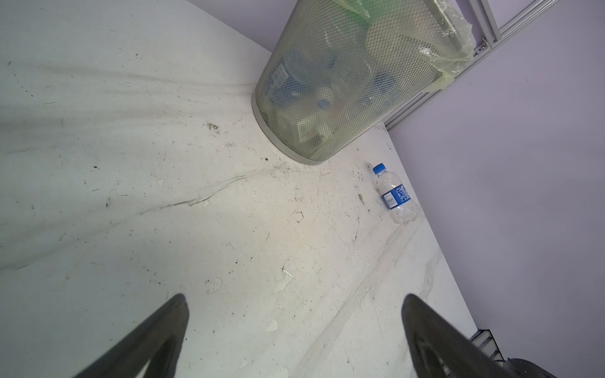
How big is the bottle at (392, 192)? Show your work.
True size: about 16.7 cm
Edges: (375, 166), (411, 221)
Apparent size = sqrt((411 - 375)^2 + (221 - 166)^2) = 66 px
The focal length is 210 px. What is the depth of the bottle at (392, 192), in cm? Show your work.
Distance = focal length * true size / apparent size = 210 * 16.7 / 66 = 53.1 cm
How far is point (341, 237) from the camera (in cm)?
40.4
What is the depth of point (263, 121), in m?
0.395
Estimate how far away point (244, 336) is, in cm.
23.4
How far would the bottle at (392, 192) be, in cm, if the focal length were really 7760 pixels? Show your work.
Distance = focal length * true size / apparent size = 7760 * 16.7 / 66 = 1963.5 cm
